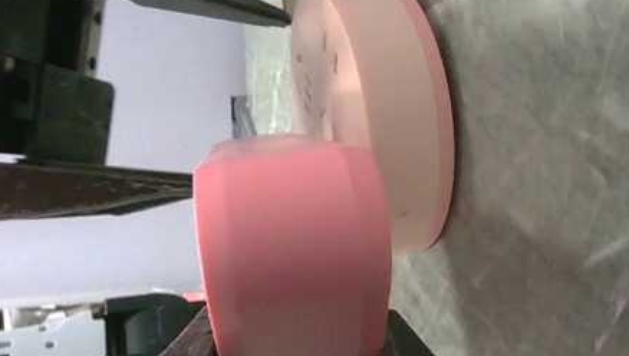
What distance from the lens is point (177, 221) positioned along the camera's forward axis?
781mm

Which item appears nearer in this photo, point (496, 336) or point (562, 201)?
point (562, 201)

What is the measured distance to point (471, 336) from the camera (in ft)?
0.661

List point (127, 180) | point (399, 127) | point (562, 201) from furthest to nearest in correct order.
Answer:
1. point (127, 180)
2. point (399, 127)
3. point (562, 201)

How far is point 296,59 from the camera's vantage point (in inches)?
10.10

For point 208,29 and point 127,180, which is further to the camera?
point 208,29

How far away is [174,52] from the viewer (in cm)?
65.0

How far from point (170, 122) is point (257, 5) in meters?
0.456

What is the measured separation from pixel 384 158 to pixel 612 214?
7.7 cm

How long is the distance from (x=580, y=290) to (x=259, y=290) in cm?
8.3

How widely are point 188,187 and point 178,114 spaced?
453 mm

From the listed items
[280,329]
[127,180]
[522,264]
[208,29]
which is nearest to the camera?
[280,329]

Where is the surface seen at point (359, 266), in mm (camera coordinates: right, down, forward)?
(8, 15, 102)

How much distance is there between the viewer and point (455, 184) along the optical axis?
203 millimetres

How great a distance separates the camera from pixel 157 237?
30.88 inches

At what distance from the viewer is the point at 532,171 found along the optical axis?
0.158 meters

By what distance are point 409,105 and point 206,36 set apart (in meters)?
0.492

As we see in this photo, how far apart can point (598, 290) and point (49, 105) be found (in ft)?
0.702

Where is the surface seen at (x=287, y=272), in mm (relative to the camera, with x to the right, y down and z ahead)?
(-4, 16, 101)

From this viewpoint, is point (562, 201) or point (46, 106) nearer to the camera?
point (562, 201)

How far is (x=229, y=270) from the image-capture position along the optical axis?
0.101 meters

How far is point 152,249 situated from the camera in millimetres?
790

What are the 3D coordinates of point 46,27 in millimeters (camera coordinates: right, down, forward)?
(-111, -61, 268)
